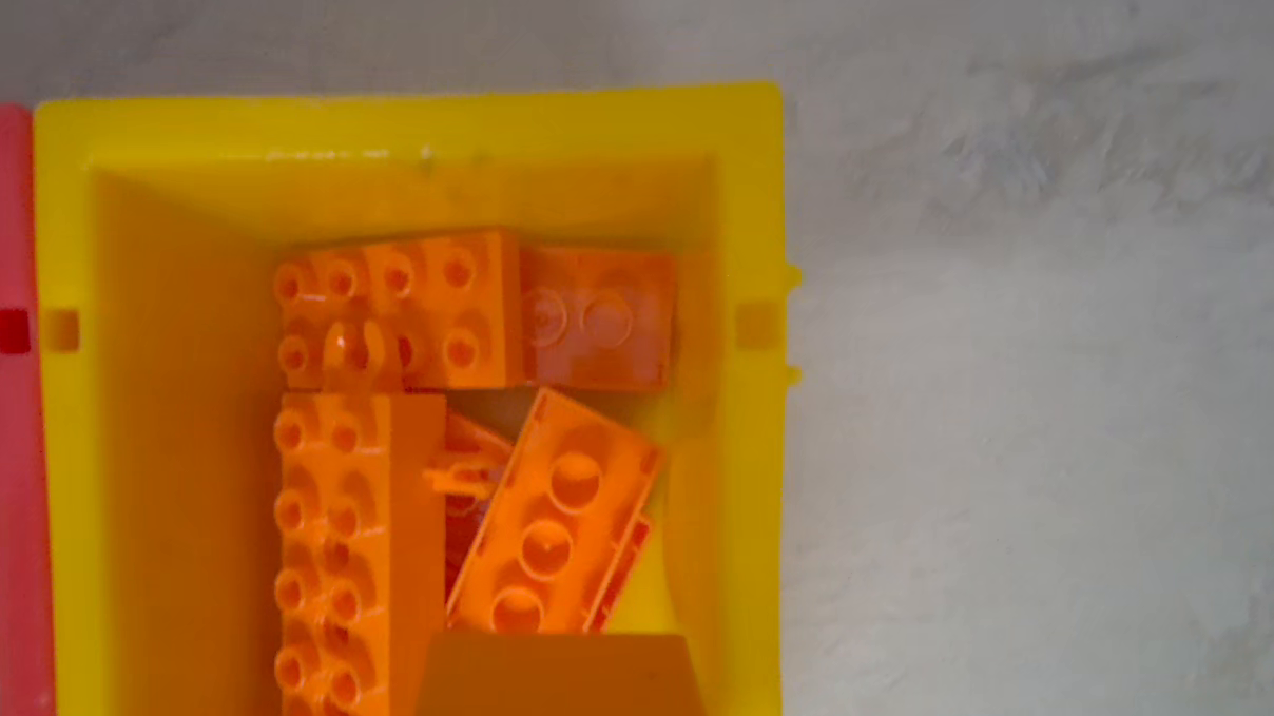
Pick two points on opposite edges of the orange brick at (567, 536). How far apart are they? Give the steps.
True span ≈ 3.3 cm
Edges: (491, 503), (622, 560)
Span in the image = √((622 − 491)² + (560 − 503)²) = 143 px
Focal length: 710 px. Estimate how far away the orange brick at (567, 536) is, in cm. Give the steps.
Depth = focal length × true span / span in the image = 710 × 3.3 / 143 = 16.4 cm
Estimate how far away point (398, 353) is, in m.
0.157
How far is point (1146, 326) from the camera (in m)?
0.179
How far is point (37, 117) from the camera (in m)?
0.114
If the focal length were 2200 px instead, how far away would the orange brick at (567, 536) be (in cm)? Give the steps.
Depth = focal length × true span / span in the image = 2200 × 3.3 / 143 = 50.8 cm
